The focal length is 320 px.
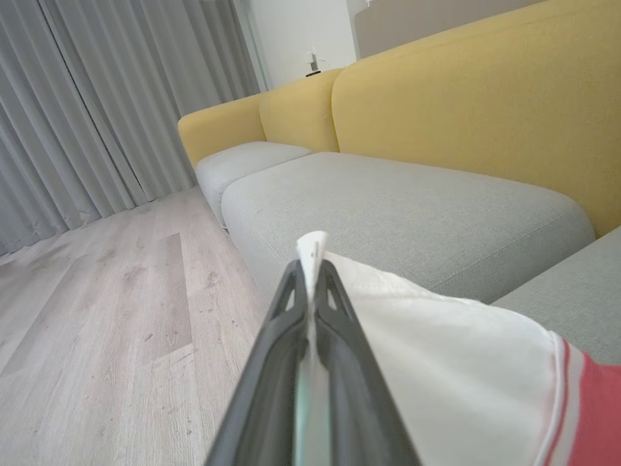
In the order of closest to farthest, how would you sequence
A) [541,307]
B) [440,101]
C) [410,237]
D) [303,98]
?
[541,307] < [410,237] < [440,101] < [303,98]

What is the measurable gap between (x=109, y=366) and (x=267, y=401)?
3.934 ft

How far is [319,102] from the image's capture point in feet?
4.909

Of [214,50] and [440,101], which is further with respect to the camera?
[214,50]

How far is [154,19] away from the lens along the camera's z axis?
277.9cm

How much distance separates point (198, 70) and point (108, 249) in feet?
6.333

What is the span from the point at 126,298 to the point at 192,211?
1137mm

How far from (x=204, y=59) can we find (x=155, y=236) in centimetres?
191.3

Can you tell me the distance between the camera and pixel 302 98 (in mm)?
1638

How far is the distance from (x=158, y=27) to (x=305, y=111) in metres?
2.119

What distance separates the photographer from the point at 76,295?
1.547 m

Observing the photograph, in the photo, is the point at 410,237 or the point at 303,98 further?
the point at 303,98

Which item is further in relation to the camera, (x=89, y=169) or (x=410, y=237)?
(x=89, y=169)

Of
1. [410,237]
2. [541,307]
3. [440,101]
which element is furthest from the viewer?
[440,101]

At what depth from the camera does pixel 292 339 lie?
0.245 ft

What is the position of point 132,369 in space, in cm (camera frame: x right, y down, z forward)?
(-55.0, 42.2, 94.2)

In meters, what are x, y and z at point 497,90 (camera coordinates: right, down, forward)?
(0.414, -0.316, 0.701)

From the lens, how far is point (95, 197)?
2.946 m

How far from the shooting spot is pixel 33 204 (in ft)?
9.088

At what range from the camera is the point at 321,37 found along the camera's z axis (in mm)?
1840

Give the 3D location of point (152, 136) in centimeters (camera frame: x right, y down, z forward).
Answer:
(-150.1, -92.1, 301.9)

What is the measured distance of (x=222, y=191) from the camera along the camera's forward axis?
1439 millimetres

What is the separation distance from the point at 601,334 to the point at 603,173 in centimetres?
45.8
